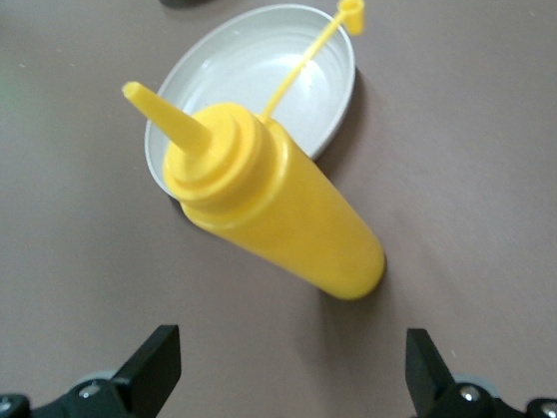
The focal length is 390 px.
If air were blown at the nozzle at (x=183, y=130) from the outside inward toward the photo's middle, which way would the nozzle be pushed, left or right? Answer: right
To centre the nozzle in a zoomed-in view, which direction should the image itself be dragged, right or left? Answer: right
